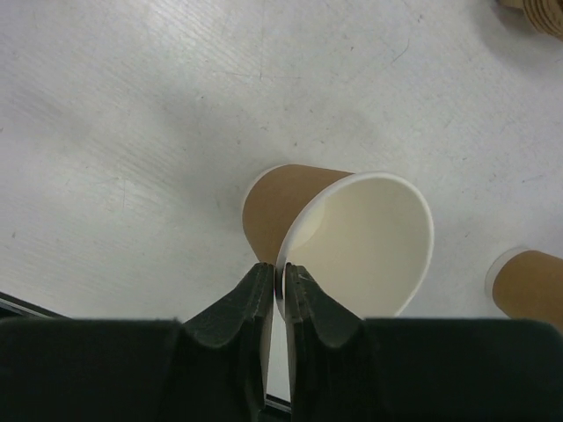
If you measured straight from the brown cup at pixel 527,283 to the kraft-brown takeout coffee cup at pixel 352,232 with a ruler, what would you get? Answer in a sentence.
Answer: The distance from the brown cup at pixel 527,283 to the kraft-brown takeout coffee cup at pixel 352,232 is 197 mm.
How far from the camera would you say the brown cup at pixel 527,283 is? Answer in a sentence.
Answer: The brown cup at pixel 527,283 appears at a camera distance of 300 mm.
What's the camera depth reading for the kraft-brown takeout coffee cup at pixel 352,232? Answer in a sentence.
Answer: Looking through the camera, the kraft-brown takeout coffee cup at pixel 352,232 is about 218 mm away.
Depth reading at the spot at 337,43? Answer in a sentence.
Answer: The image puts the spot at 337,43 at a depth of 227 mm.
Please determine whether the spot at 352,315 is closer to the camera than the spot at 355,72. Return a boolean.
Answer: True
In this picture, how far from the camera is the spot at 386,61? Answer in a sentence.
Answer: Looking through the camera, the spot at 386,61 is about 239 mm away.
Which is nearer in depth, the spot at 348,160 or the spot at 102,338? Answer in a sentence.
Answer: Looking at the spot at 348,160 and the spot at 102,338, the camera sits closer to the spot at 102,338.
